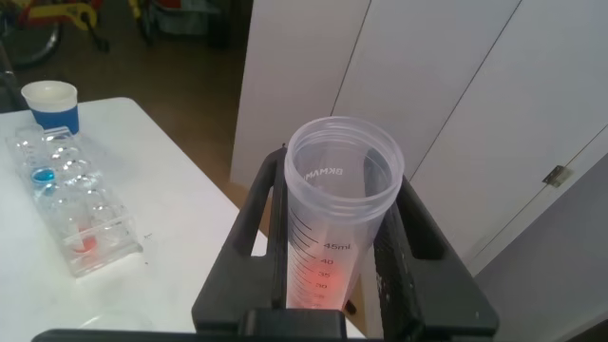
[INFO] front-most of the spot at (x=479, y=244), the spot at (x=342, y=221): the spot at (x=342, y=221)
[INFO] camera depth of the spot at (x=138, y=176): 56 centimetres
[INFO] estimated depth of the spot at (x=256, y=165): 154 centimetres
